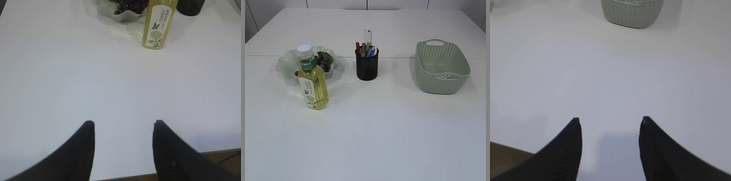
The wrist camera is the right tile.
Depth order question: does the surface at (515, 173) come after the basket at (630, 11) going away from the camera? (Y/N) N
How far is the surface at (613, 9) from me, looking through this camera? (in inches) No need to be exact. 18 inches
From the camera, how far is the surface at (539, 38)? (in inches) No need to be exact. 18 inches
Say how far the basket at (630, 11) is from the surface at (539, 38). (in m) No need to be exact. 0.23 metres
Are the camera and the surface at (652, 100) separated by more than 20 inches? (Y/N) N
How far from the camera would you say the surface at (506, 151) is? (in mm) 312 millimetres
